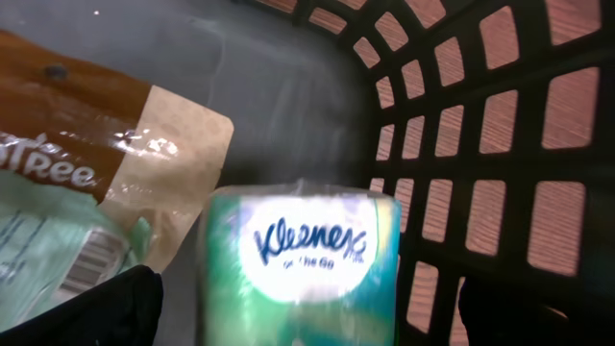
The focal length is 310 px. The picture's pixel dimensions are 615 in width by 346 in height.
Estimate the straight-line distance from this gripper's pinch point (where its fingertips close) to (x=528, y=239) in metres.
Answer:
0.070

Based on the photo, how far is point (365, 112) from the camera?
0.196 meters

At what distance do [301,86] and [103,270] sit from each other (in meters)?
0.138

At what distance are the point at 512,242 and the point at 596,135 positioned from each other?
3.8cm

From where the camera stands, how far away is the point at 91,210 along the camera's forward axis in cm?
13.0

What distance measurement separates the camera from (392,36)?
15.8 centimetres

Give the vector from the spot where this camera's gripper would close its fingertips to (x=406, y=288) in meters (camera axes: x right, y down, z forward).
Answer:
(0.044, 0.017, 0.041)

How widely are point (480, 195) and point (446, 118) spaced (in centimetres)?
4.0

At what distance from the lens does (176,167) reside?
0.153m

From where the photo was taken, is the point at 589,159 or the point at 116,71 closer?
the point at 589,159

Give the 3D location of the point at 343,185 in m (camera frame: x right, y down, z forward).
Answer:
(0.022, 0.007, 0.195)

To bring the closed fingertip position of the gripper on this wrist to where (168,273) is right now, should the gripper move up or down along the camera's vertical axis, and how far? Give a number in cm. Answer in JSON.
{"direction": "down", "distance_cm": 1.8}

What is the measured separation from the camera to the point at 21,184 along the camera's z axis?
11.8 cm

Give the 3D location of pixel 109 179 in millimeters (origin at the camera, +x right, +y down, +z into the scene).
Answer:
(-88, 2, 137)

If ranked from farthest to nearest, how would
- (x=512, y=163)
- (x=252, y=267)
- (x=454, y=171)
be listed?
(x=454, y=171) → (x=512, y=163) → (x=252, y=267)

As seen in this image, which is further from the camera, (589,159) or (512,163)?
(512,163)

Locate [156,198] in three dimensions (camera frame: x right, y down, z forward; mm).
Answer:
(-74, 12, 150)

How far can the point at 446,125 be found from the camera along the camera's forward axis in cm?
13.8

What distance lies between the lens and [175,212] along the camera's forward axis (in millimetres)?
158

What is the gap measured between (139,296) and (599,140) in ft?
0.439

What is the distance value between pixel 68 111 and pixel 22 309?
7.6 cm

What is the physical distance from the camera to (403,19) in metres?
0.147

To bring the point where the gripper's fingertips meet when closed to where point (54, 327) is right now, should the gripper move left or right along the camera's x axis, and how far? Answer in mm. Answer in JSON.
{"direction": "left", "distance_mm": 48}

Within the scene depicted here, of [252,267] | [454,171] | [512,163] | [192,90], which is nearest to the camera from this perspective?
[252,267]

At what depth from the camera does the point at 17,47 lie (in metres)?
0.125

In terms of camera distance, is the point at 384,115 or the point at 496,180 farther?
the point at 384,115

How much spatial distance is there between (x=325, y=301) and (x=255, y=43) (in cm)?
15.7
